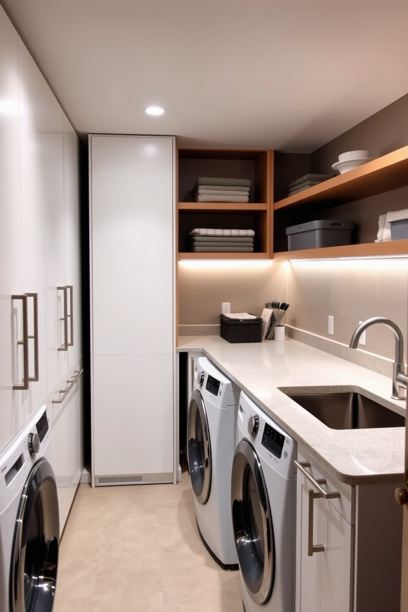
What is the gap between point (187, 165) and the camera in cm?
363

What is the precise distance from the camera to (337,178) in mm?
2369

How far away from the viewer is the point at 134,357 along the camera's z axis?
326cm

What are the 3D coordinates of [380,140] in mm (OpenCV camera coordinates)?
(918, -860, 2586)

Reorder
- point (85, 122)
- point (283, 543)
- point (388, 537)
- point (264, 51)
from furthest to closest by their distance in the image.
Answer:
1. point (85, 122)
2. point (264, 51)
3. point (283, 543)
4. point (388, 537)

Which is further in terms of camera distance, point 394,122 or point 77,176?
point 77,176

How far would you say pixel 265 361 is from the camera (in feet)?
9.03

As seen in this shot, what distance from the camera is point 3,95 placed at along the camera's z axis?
1564mm

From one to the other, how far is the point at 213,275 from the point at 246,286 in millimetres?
265

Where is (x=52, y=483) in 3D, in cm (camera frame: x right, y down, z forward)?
(-61, 72, 201)

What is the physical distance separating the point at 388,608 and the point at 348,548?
0.63 ft

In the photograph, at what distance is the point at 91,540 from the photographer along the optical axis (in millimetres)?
2656

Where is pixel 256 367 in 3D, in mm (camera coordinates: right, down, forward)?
(273, 318, 2582)

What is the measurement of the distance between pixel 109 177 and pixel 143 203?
10.5 inches

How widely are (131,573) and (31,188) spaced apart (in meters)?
1.83

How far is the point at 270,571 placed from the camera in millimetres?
1679

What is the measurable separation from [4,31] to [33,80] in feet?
1.19

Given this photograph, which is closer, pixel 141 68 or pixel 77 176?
pixel 141 68

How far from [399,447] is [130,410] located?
2.13 metres

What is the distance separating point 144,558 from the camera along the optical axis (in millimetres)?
2498

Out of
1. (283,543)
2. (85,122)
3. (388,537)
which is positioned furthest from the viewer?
(85,122)

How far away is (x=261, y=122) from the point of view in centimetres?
282

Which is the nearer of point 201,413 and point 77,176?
point 201,413
